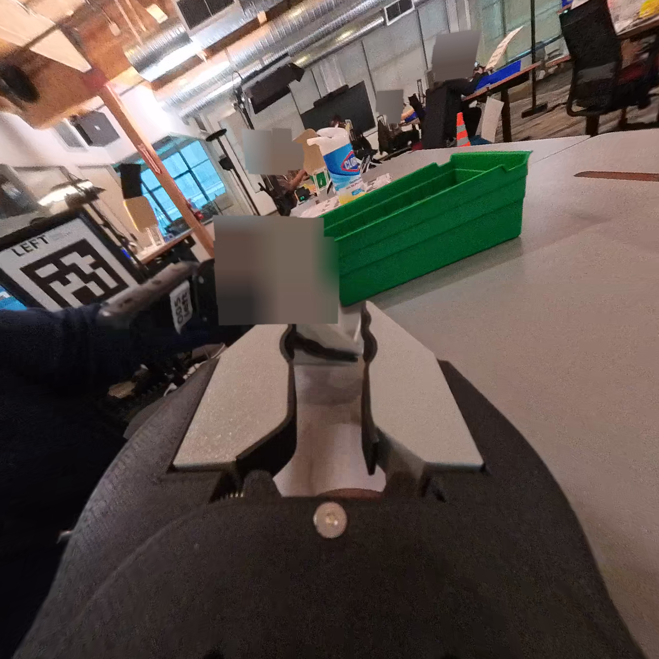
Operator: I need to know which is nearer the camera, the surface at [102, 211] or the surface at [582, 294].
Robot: the surface at [582, 294]
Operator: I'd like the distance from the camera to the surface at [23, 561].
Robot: 0.216 m
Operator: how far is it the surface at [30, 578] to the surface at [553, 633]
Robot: 0.351 m
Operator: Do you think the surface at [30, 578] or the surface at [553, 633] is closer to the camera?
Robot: the surface at [553, 633]
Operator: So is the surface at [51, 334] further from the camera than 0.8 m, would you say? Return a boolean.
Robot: false
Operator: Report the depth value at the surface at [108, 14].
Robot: 3.181 m
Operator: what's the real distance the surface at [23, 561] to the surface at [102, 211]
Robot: 5.258 m
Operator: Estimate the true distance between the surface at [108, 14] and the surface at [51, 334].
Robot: 5.102 m
